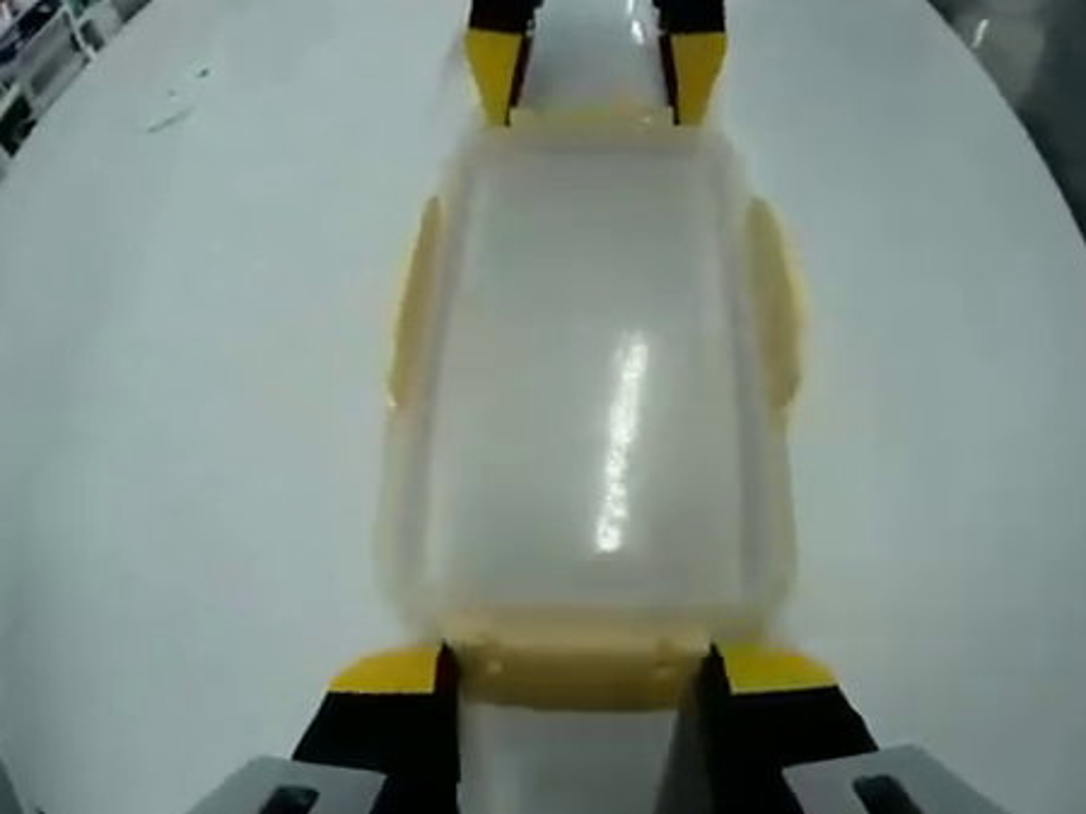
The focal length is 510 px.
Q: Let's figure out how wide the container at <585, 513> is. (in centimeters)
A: Approx. 11.9 centimeters
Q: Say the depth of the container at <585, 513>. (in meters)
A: Approx. 0.137 meters
